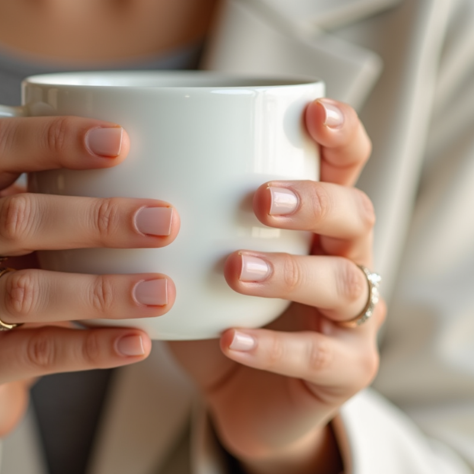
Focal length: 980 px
1. What is the depth value of the white ceramic mug in mm? Just the number.
292
2. The white ceramic mug: how wide in mm? Just the number.
91
